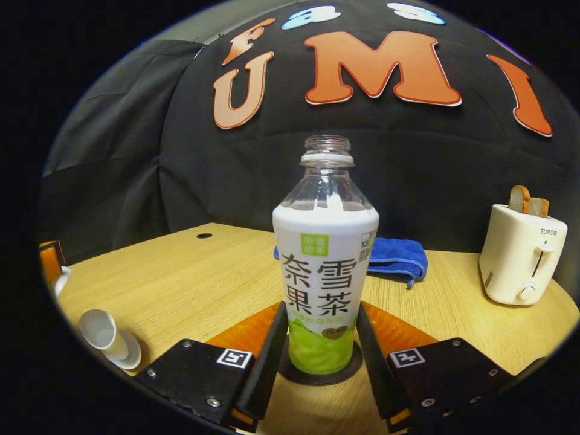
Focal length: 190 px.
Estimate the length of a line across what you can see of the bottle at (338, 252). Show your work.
True size ~ 4.7 cm
Edge pixels: (279, 260), (371, 248)
Apparent size = sqrt((371 - 279)**2 + (260 - 248)**2) = 93 px
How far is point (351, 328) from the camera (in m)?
0.113
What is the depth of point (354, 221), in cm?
8.4
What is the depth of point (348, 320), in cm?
10.7
